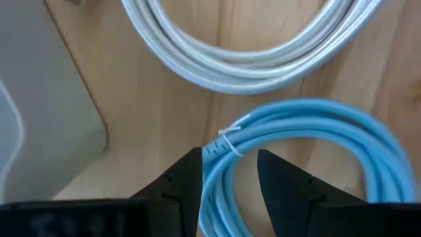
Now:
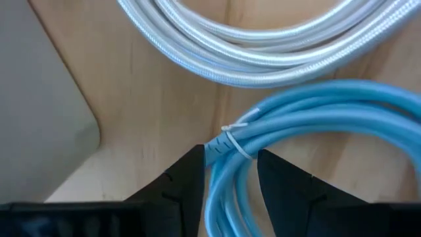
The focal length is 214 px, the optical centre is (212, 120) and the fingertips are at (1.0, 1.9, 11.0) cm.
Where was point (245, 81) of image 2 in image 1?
[233, 89]
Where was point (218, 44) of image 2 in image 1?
[212, 61]
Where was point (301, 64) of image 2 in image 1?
[276, 76]
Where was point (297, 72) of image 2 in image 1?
[273, 81]
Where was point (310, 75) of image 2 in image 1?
[282, 83]
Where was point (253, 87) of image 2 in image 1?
[241, 93]
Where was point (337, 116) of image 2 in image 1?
[311, 123]
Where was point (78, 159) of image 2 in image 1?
[85, 162]
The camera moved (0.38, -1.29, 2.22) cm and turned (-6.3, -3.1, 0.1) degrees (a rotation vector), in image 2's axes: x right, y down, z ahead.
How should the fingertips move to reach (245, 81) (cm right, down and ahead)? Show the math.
Same point in image 1: (233, 89)
Lens distortion: small
Corrected for the turn = (233, 89) rotated by (6.3, 3.1, -0.1) degrees = (245, 64)
Shift in y = 64 − 81 = -17 px
Pixels from centre = 64 − 120 = -56 px
Depth = (focal length × move down − pixels from centre × move ahead) / shift = (214 × (-1.29) − (-56) × 2.22) / (-17) = (-276.06 − (-124.32)) / (-17) = -151.74 / (-17) = 8.9 cm
Right of the camera = (x − centre x) × depth / focal length = (245 − 212) × 8.9 / 214 = 1.4 cm
Down from the camera = (y − centre y) × depth / focal length = (81 − 120) × 8.9 / 214 = -1.6 cm
From the fingertips = (right, down, depth) − fingertips = (1.4, -1.6, 8.9) − (1.0, 1.9, 11.0) = (0.4, -3.5, -2.1) cm
Is that point where the fingertips would close? no
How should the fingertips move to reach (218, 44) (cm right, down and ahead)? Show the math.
Same point in image 1: (212, 61)
Lens distortion: small
Corrected for the turn = (212, 61) rotated by (6.3, 3.1, -0.1) degrees = (224, 35)
Shift in y = 35 − 44 = -9 px, too small to triangulate
Estimated depth ≈ 9.7 cm
Right of the camera = (x − centre x) × depth / focal length = (218 − 212) × 9.7 / 214 = 0.3 cm
Down from the camera = (y − centre y) × depth / focal length = (44 − 120) × 9.7 / 214 = -3.4 cm
From the fingertips = (right, down, depth) − fingertips = (0.3, -3.4, 9.7) − (1.0, 1.9, 11.0) = (-0.7, -5.3, -1.3) cm
Is that point where the fingertips would close? no
